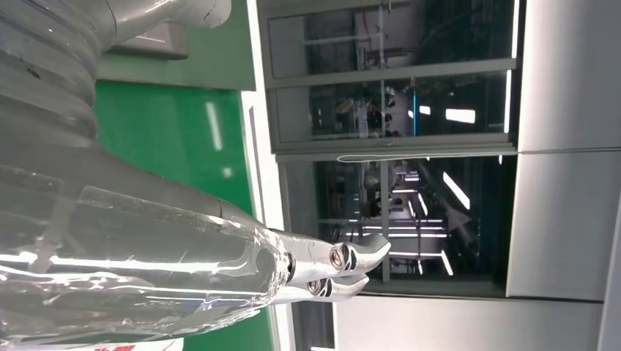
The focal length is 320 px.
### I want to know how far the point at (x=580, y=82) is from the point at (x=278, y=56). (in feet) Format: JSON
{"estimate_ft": 7.9}

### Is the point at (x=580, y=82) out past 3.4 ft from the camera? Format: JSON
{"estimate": true}

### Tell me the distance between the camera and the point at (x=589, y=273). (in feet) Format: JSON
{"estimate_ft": 8.7}

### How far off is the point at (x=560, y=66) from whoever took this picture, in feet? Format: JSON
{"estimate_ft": 7.8}

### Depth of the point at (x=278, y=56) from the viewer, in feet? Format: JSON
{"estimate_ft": 9.5}

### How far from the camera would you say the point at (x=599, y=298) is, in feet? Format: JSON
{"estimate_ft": 8.8}

